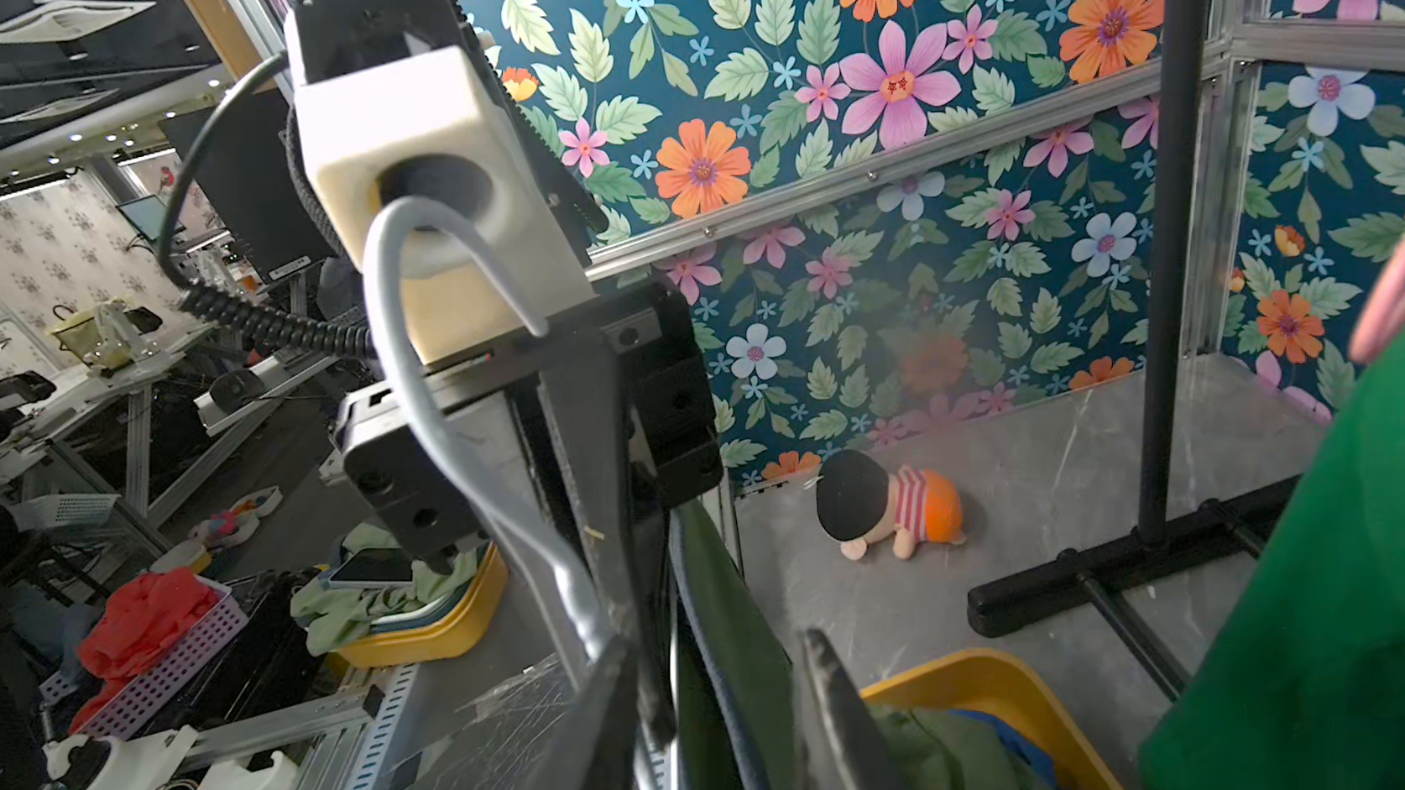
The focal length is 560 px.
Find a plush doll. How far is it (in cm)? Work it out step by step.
Position in the image: (870, 503)
Endpoints: (817, 505), (961, 505)
Size in the image = 961 − 817 = 144 px
True size ≈ 16.8 cm
Distance from the camera = focal length × true size ÷ size in the image = 560 × 16.8 ÷ 144 = 65.3 cm
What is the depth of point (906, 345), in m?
0.846
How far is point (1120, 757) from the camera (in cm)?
48.2
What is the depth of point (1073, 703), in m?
0.524
